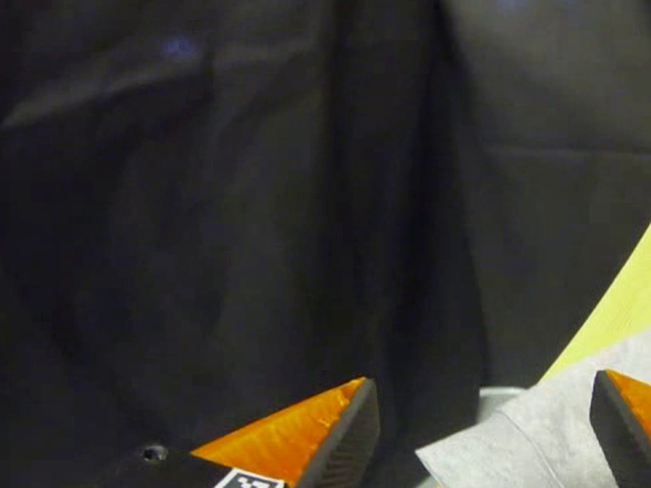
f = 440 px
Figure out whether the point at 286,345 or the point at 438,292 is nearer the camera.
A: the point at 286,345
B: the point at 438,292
A

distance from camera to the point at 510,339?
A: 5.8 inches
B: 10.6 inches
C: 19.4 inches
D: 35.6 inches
D

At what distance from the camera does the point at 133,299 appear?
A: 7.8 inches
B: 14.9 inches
B

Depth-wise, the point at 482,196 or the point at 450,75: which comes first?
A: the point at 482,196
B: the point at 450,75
B

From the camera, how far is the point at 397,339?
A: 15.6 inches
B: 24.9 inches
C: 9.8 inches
B

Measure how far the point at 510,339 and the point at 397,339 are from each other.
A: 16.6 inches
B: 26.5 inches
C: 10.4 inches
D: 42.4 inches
A

